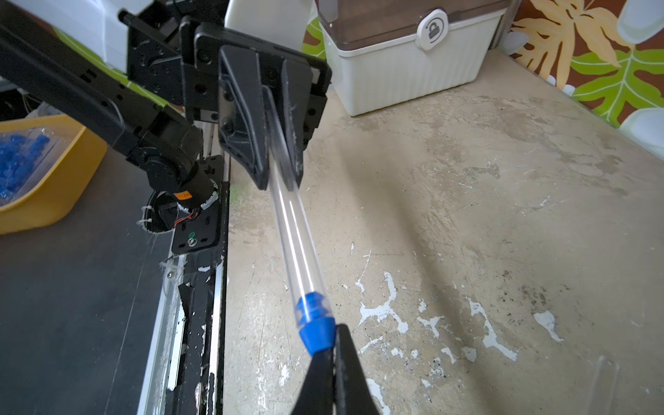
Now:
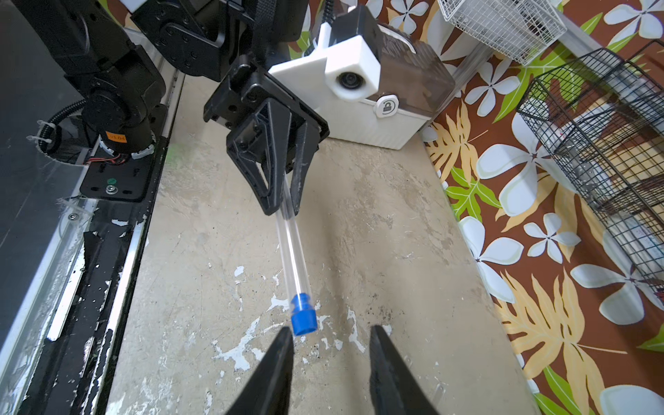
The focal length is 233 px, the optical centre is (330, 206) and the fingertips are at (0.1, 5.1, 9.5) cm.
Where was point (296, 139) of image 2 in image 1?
[282, 88]
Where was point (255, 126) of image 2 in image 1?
[225, 93]
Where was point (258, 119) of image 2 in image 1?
[223, 82]
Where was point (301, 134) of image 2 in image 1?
[283, 77]
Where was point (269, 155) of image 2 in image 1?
[244, 118]
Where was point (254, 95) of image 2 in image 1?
[205, 53]
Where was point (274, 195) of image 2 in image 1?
[261, 160]
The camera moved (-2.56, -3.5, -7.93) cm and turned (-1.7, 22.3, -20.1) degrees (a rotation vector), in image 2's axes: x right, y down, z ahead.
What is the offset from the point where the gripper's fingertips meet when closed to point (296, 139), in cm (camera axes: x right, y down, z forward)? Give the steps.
In image 1: (282, 88)
Lens distortion: small
With the camera's turn undone = (282, 88) rotated by (1.7, -22.3, 20.1) degrees = (230, 34)
Parallax in y = 34 - 139 = -105 px
Pixels from centre = 34 - 206 = -172 px
Depth = (focal length · move down - pixels from centre · move ahead) / parallax = (233 · (-3.5) - (-172) · (-7.93)) / (-105) = (-815.5 - 1363.96) / (-105) = -2179.46 / (-105) = 20.8 cm
Right of the camera ≈ -3.0 cm
Down from the camera ≈ -5.6 cm
From the fingertips = (right, down, depth) - fingertips = (-3.0, -5.6, 20.8) - (0.1, 5.1, 9.5) = (-3.1, -10.7, 11.3) cm
Between the fingers? no
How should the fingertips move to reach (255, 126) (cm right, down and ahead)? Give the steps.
In image 1: (225, 93)
Lens distortion: small
With the camera's turn undone = (225, 93) rotated by (1.7, -22.3, 20.1) degrees = (152, -4)
Parallax in y = -4 - 126 = -130 px
Pixels from centre = -4 - 206 = -210 px
Depth = (focal length · move down - pixels from centre · move ahead) / parallax = (233 · (-3.5) - (-210) · (-7.93)) / (-130) = (-815.5 - 1665.3) / (-130) = -2480.8 / (-130) = 19.1 cm
Right of the camera ≈ -6.2 cm
Down from the camera ≈ -6.2 cm
From the fingertips = (right, down, depth) - fingertips = (-6.2, -6.2, 19.1) - (0.1, 5.1, 9.5) = (-6.3, -11.3, 9.6) cm
Between the fingers? no
